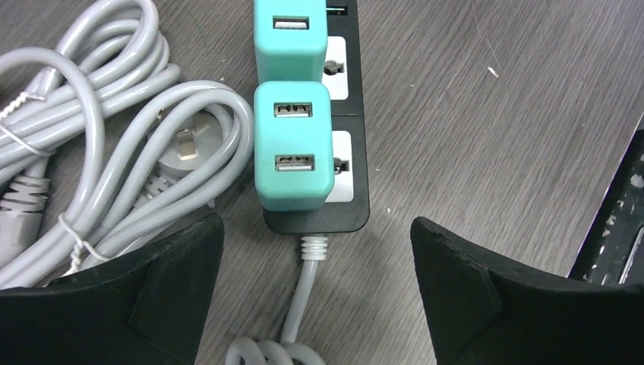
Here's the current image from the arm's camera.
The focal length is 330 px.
Prompt: In a camera frame with z pointing forward, is the z-offset from the teal plug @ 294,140 to the white power strip @ 336,81 positive or negative?
A: positive B: negative
Response: A

Prompt: If a horizontal line sweeps up the photo from its bottom edge, which would it touch first, the white power strip @ 336,81 or the black power strip @ 339,217?
A: the black power strip B: the white power strip
Response: A

Prompt: With one ping from a sonar on the camera, would it pick up the echo off the white power strip @ 336,81 after the one off the teal plug?
A: yes B: no
Response: A

